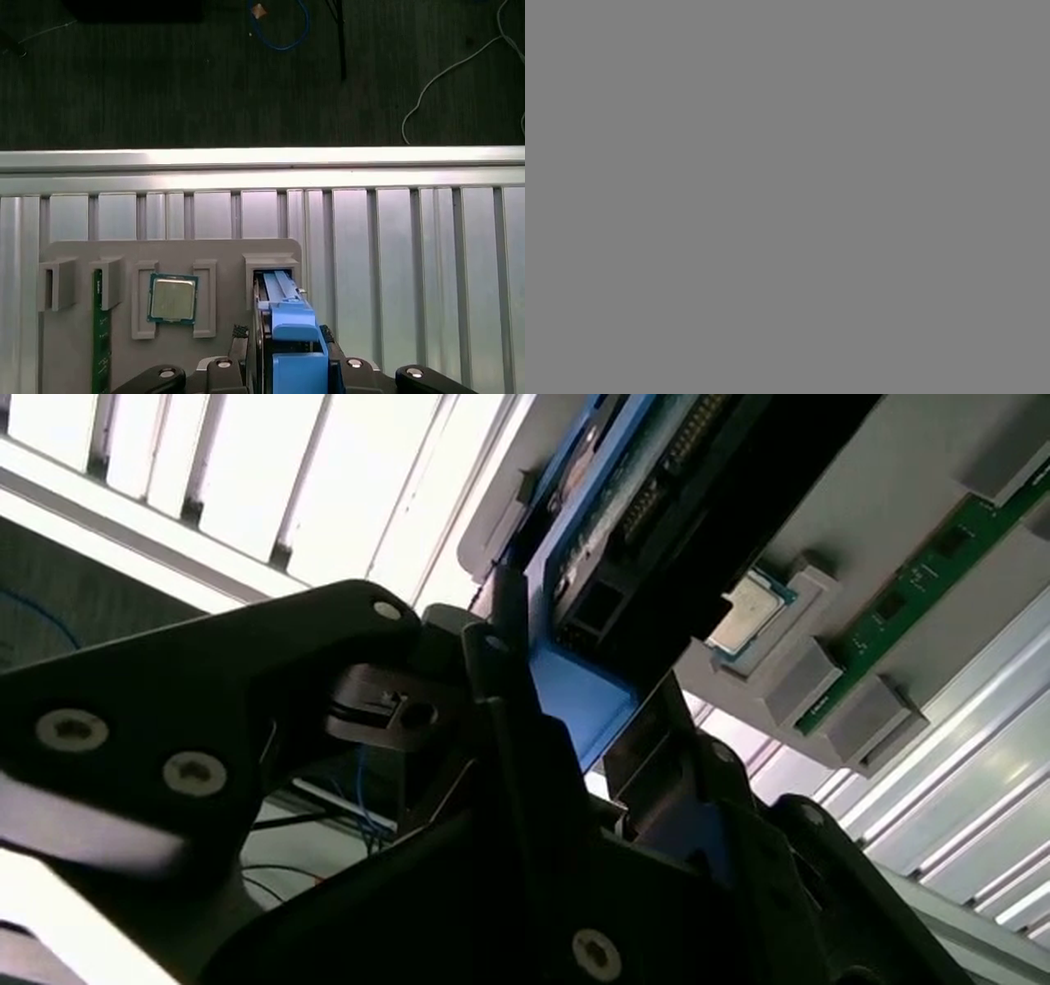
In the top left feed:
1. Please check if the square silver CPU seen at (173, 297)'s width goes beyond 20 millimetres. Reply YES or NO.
YES
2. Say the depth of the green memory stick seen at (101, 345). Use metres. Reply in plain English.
Seen from the camera, the green memory stick seen at (101, 345) lies at a depth of 0.237 metres.
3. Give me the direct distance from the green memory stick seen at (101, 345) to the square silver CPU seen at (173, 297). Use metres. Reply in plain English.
The 3D distance between the green memory stick seen at (101, 345) and the square silver CPU seen at (173, 297) comes to 0.062 metres.
